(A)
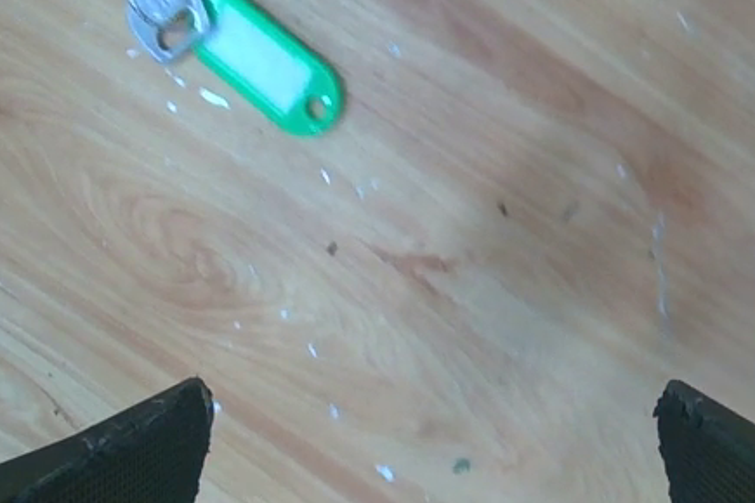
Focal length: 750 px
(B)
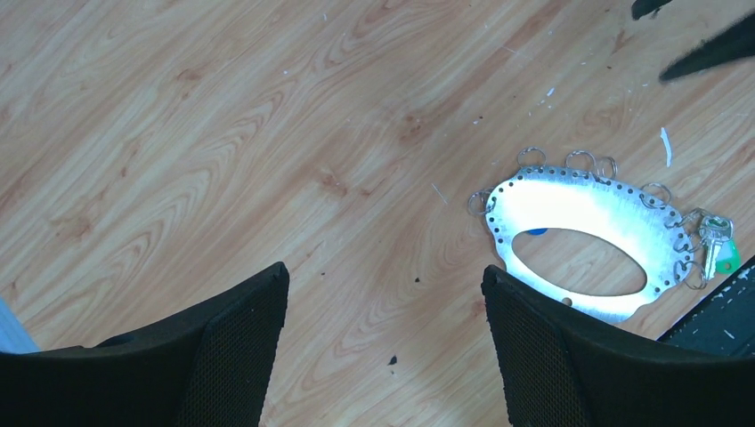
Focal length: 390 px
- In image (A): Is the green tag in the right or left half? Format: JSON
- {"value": "left"}
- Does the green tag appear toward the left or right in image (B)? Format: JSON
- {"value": "right"}
